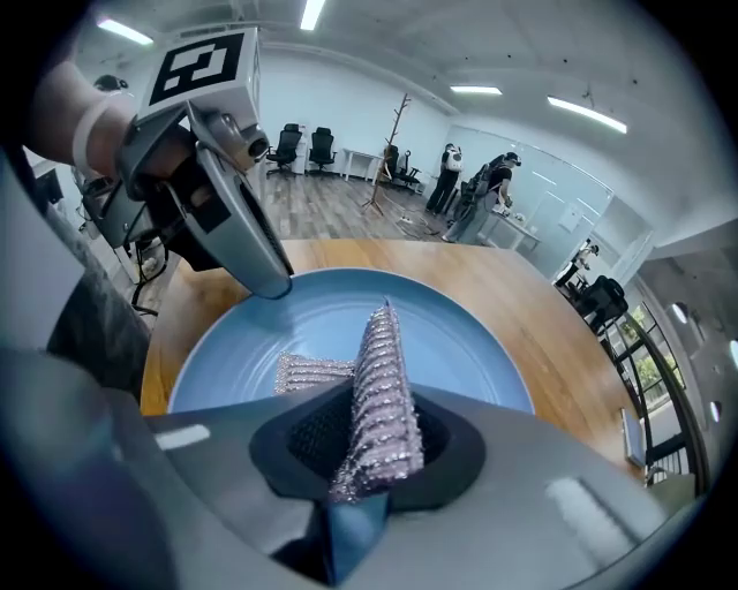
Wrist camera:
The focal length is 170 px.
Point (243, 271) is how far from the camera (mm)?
94 millimetres
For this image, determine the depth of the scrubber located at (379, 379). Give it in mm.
71 millimetres
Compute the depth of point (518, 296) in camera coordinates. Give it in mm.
307 millimetres
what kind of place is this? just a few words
an open office or lab room
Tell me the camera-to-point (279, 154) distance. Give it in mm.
2810 millimetres
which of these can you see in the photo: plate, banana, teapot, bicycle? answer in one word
plate
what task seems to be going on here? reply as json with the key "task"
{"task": "using a gripper to pick up or place a sparkly ribbed pad over a plate"}
